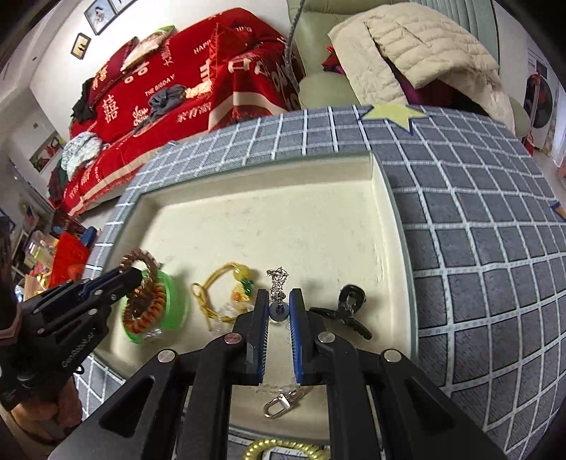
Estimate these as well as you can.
deeper object, the small silver charm vs the surface at <210, 69> = surface at <210, 69>
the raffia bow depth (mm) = not in view
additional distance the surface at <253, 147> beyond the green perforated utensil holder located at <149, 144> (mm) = no green perforated utensil holder visible
cream tray pixel = <269, 212>
black hair clip visible = 1
pixel of the silver clasp = <279, 403>
